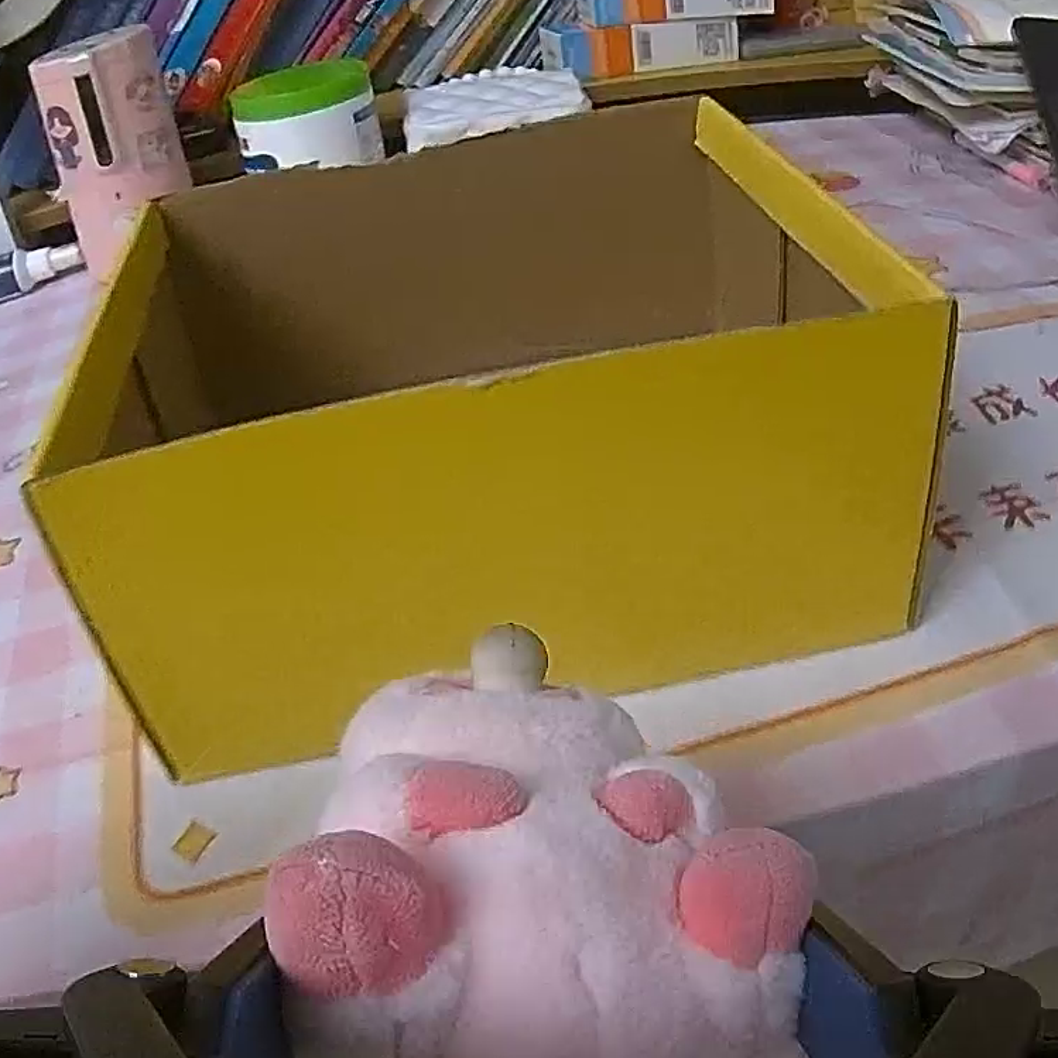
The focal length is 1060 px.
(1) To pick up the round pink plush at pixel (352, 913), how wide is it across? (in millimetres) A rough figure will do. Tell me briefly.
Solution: Close to 20 millimeters.
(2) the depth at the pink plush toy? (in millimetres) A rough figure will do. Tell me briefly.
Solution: 110 millimeters, roughly.
